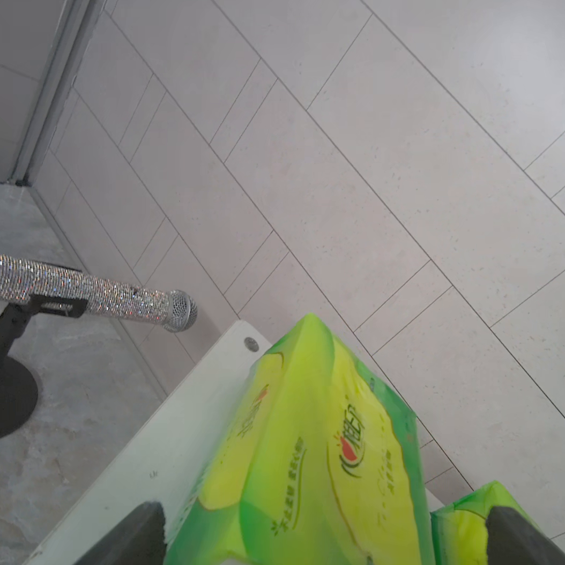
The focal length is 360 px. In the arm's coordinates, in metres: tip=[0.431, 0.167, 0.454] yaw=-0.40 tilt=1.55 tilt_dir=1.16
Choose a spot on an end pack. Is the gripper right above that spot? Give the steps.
End pack: pixel (313, 448)
Spot straight below the gripper: (283, 553)
Gap right in the image ≈ 0.008 m
Gap up in the image ≈ 0.039 m
Image right, in the arm's axes = (cos(yaw), sin(yaw)) = (cos(-0.40), sin(-0.40)) = (0.921, -0.389)
Image up, in the arm's axes = (-sin(yaw), cos(yaw)) = (0.389, 0.921)
Move = gap right × image right + gap up × image up = 0.008 × (0.921, -0.389) + 0.039 × (0.389, 0.921) = (0.023, 0.033) m
Target = tip + move = (0.431, 0.167) + (0.023, 0.033) = (0.454, 0.200) m
Distance to move = √(0.023² + 0.033²) = 0.040 m
Lined up (within 0.02 m)? 0.040 ≥ 0.02, so no
